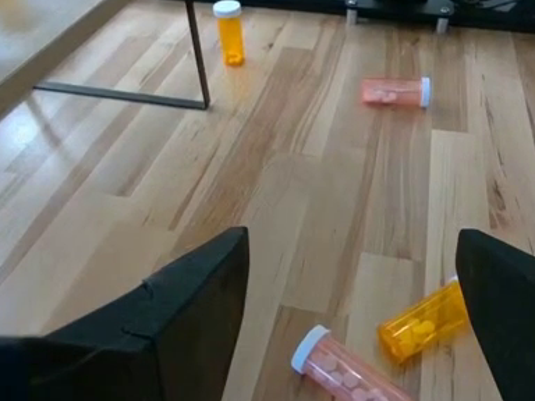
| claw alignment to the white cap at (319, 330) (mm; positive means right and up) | (-11, -109) |
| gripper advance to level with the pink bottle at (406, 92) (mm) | 333 |
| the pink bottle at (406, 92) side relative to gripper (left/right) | right |
